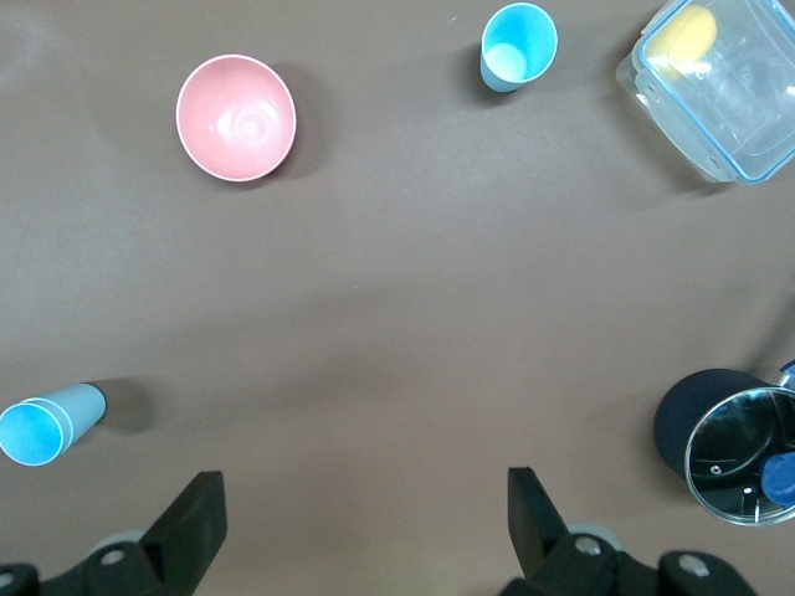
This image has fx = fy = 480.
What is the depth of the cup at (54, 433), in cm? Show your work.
Physical size: about 7.2 cm
Endpoints: (44, 395), (61, 454)
Size in pixels = sqrt((61 - 44)^2 + (454 - 395)^2) = 61 px
Distance = focal length * physical size / size in pixels = 480 * 7.2 / 61 = 56.7 cm
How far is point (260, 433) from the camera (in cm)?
64.9
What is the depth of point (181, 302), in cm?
62.0
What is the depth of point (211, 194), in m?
0.59
